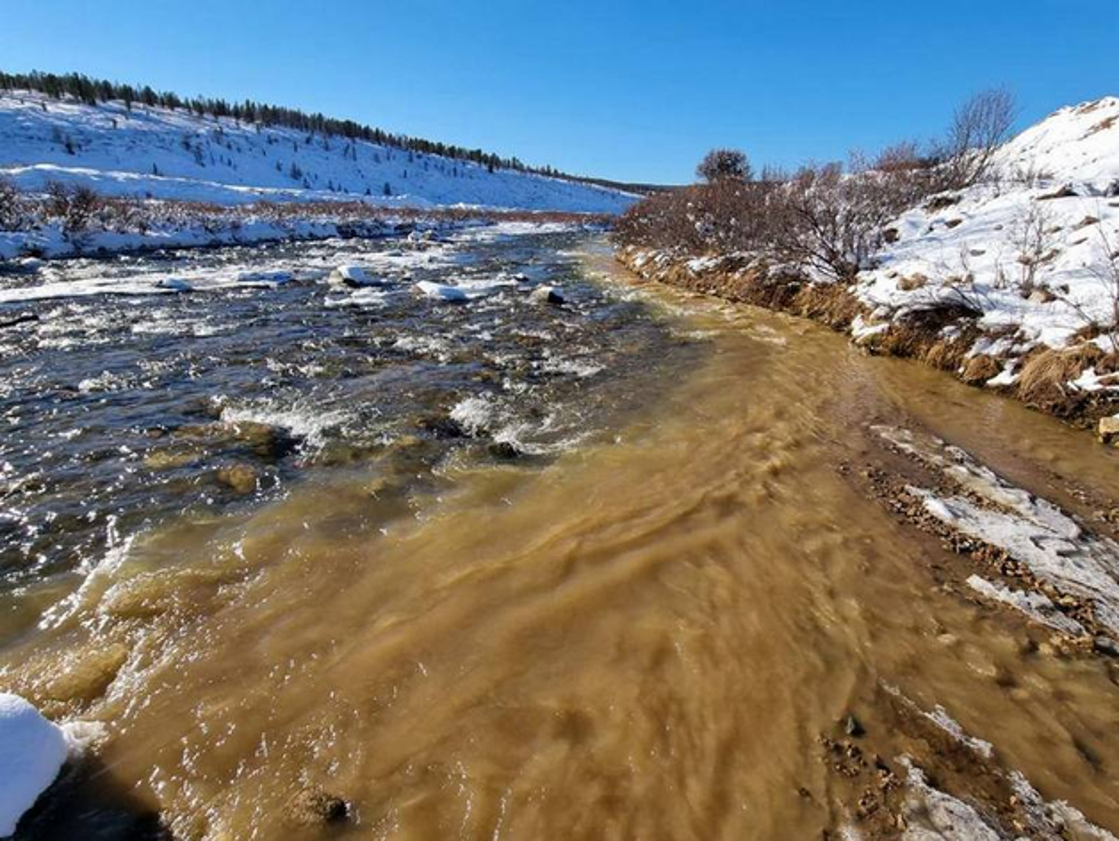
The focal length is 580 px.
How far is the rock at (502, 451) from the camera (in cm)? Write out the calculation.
Edges: (488, 451), (520, 451)
True size ≈ 33.7 cm
Size in pixels = 520 − 488 = 32 px
Depth = focal length × true size ÷ size in pixels = 580 × 33.7 ÷ 32 = 610.8 cm
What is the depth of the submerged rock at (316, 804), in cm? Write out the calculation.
Edges: (289, 804), (350, 809)
True size ≈ 26.5 cm
Size in pixels = √((350 − 289)² + (809 − 804)²) = 61 px
Depth = focal length × true size ÷ size in pixels = 580 × 26.5 ÷ 61 = 252.0 cm
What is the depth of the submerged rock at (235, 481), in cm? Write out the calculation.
Edges: (217, 478), (258, 478)
True size ≈ 37.1 cm
Size in pixels = 258 − 217 = 41 px
Depth = focal length × true size ÷ size in pixels = 580 × 37.1 ÷ 41 = 524.8 cm
